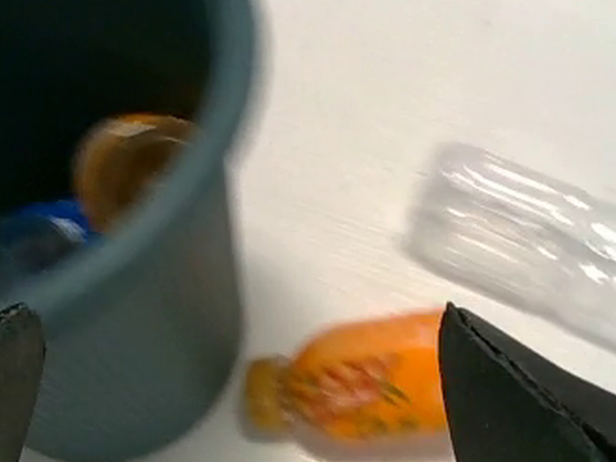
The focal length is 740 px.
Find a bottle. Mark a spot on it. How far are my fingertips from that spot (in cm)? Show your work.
Where the fingertips would meet: pixel (238, 325), depth ≈ 14.9 cm
Bottle: pixel (364, 381), depth ≈ 36.0 cm
Forward = object depth - fingertip depth = 36.0 - 14.9 = 21.1 cm
Right of the fingertips ≈ 5.2 cm
Down from the fingertips ≈ 5.1 cm
Total distance = sqrt(forward^2 + right^2 + down^2) = sqrt(21.1^2 + 5.2^2 + 5.1^2) = 22.3 cm
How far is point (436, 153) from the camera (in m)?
0.500
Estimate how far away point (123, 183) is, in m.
0.350
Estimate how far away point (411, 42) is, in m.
0.550
